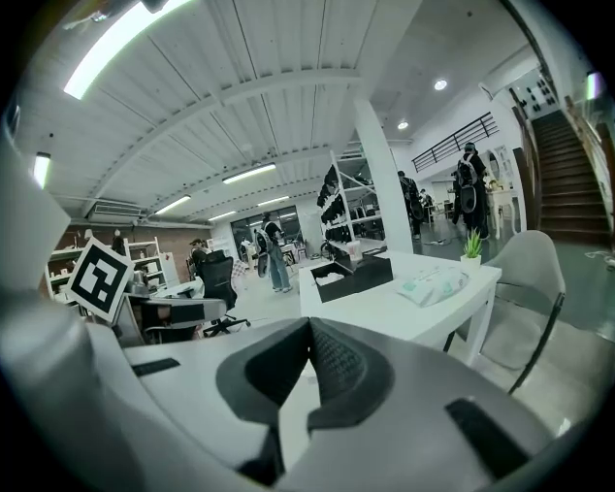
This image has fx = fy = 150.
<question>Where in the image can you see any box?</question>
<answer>(348, 274)</answer>
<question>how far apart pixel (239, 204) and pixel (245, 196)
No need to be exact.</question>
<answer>1 foot</answer>
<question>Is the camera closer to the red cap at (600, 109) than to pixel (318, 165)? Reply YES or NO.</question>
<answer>Not in this picture</answer>
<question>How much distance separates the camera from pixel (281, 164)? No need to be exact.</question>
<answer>11 feet</answer>
